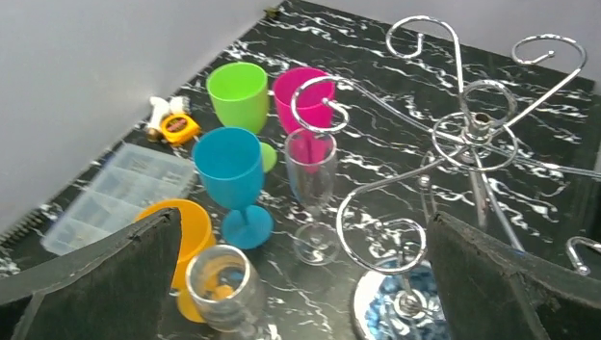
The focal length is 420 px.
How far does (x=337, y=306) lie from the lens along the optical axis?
0.540m

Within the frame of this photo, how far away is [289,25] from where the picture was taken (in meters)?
0.959

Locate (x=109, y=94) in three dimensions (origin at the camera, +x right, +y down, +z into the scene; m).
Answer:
(-0.325, -0.128, 0.711)

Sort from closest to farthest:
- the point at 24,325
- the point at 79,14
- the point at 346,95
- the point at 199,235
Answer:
the point at 24,325, the point at 199,235, the point at 79,14, the point at 346,95

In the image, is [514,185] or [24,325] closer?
[24,325]

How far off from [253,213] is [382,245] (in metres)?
0.197

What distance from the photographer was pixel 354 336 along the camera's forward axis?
51.6cm

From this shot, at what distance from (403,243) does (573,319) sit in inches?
21.18

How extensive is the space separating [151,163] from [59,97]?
0.548ft

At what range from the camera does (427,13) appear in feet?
2.863

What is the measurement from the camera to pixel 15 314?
67 mm

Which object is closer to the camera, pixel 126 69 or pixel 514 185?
pixel 514 185

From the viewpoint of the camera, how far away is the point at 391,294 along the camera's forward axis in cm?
52.7

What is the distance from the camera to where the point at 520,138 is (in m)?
0.699

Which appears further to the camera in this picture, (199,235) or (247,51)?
(247,51)

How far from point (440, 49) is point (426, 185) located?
0.365m

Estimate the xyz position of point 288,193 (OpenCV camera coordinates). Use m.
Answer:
(-0.018, 0.036, 0.660)

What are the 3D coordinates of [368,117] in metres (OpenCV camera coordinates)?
(0.124, -0.094, 0.755)

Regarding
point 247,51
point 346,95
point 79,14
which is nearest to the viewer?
point 79,14

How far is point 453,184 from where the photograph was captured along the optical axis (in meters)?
0.648

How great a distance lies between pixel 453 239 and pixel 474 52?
84.1 cm

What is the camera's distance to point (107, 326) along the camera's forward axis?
0.321 ft

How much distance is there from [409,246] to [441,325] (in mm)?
120
